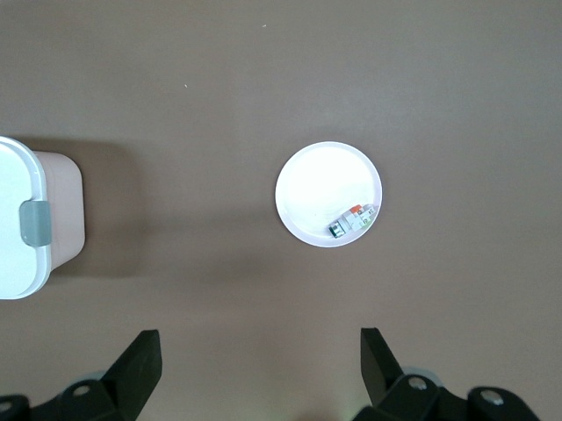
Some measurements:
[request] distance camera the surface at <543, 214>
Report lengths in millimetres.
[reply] 599 mm
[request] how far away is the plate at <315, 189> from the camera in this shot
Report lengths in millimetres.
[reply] 602 mm
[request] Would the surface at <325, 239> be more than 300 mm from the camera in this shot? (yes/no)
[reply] yes
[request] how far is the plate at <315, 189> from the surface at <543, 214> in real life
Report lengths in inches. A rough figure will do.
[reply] 16 in
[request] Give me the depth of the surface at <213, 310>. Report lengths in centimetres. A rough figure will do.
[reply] 65 cm
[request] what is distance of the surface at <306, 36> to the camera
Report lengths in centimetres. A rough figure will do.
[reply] 57 cm
